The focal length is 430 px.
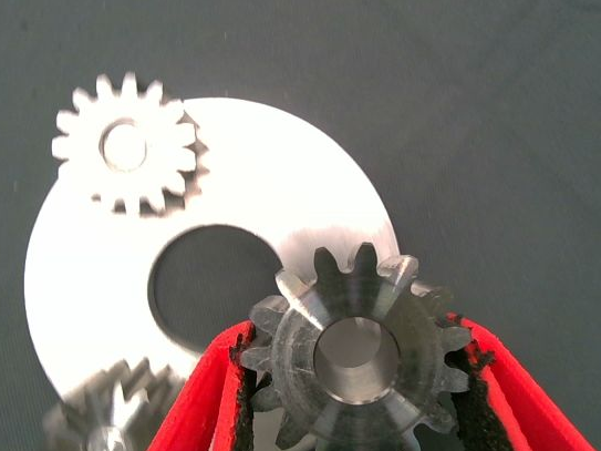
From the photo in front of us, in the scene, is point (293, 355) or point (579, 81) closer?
point (293, 355)

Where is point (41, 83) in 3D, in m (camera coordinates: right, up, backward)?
(-0.098, 0.054, -0.162)

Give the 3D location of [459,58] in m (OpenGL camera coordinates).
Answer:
(0.064, 0.067, -0.166)

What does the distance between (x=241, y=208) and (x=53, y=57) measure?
0.092 metres

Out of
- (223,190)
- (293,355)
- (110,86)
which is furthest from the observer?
(223,190)

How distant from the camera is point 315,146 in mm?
157

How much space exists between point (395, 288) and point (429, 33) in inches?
5.12

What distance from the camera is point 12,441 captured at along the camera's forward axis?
0.540 feet

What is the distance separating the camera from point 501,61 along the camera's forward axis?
16.6 centimetres

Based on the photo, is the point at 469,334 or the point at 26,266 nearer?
the point at 469,334

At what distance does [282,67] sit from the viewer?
0.537 feet

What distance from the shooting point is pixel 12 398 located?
0.164m

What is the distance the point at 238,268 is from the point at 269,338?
82 millimetres

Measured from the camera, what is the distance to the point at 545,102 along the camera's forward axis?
16.7 cm

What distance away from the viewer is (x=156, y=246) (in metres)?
0.157

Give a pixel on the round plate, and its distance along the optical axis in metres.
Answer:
(287, 171), 0.157 metres

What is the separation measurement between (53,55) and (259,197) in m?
0.095

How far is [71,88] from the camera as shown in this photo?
0.162 meters
